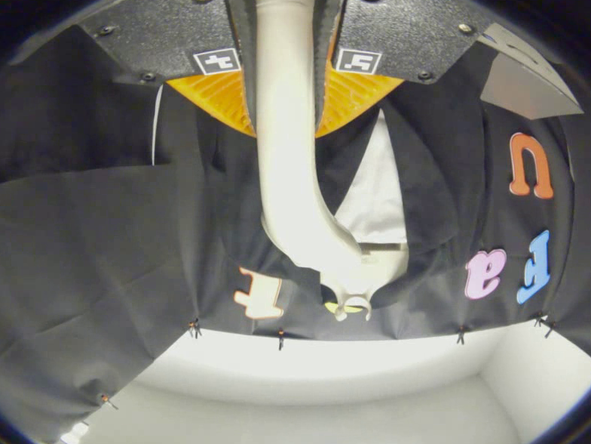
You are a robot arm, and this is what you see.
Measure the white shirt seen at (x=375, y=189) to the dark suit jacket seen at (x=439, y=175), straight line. Just about 8.1 centimetres.
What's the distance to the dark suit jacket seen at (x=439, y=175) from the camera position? It's roughly 23.1 centimetres from the lens.
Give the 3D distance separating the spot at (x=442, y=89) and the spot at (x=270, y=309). They're about 92.1 centimetres apart.
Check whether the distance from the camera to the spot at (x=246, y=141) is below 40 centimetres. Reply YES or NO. YES
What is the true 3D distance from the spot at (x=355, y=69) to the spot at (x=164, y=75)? Best guess: 6.8 centimetres.
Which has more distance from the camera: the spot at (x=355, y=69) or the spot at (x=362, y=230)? Looks like the spot at (x=362, y=230).
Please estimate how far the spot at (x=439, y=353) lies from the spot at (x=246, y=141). Roughly 137.2 centimetres.
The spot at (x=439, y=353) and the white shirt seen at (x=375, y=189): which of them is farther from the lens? The spot at (x=439, y=353) is further away.
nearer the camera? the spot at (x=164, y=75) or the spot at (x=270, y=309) The spot at (x=164, y=75) is closest.
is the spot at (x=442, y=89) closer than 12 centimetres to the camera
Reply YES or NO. NO
